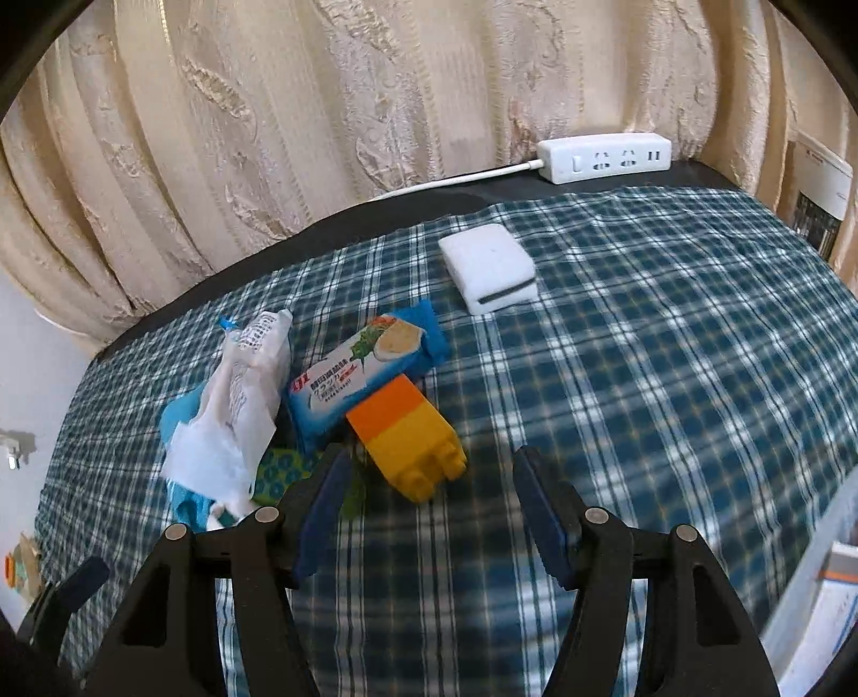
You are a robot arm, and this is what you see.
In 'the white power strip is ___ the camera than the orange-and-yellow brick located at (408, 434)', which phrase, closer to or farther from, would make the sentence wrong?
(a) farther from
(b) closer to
b
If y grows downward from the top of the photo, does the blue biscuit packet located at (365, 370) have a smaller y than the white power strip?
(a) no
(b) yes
a
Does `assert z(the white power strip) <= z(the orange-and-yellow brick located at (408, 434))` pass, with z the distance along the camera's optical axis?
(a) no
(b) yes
a
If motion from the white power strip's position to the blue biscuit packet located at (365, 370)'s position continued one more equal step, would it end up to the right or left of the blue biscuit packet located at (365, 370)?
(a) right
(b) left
b
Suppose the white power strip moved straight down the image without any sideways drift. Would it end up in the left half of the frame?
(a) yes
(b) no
b
